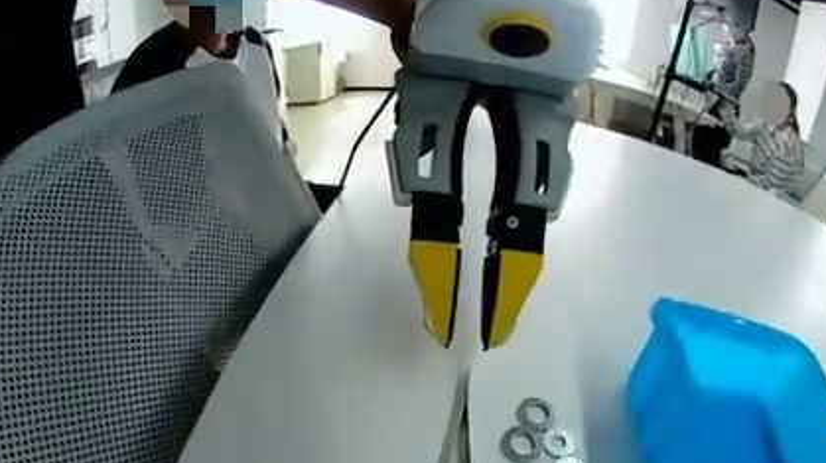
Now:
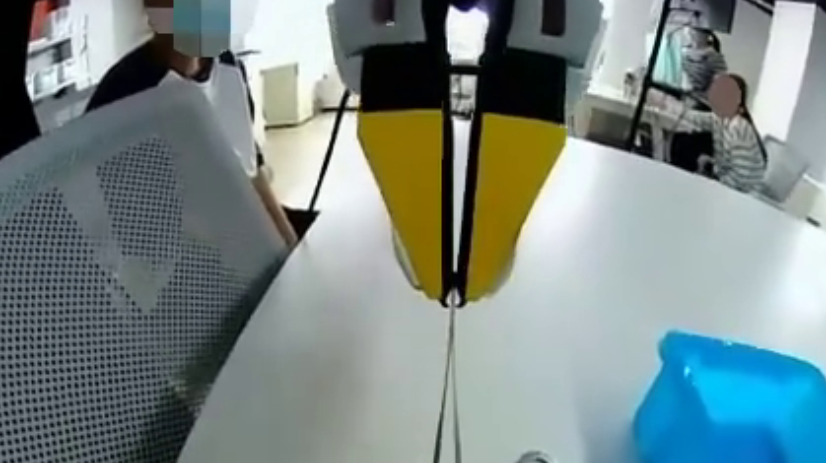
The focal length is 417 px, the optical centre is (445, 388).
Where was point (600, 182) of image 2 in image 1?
[620, 169]
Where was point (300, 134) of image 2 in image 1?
[322, 112]
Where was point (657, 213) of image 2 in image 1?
[668, 199]
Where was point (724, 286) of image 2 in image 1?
[728, 270]
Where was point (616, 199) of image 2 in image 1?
[633, 185]
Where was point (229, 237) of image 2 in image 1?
[263, 202]
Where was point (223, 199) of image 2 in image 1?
[258, 168]
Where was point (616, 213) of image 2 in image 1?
[628, 197]
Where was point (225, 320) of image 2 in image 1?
[256, 277]
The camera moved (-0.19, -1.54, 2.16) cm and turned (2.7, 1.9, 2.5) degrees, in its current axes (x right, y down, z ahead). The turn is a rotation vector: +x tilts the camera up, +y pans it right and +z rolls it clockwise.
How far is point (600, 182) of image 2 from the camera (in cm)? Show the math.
Match in image 1: (620, 169)
Lens distortion: too large to triangulate
Depth by eye ≈ 45.9 cm
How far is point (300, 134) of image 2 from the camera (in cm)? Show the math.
Match in image 1: (322, 112)
Lens distortion: too large to triangulate
Depth by eye ≈ 303.2 cm
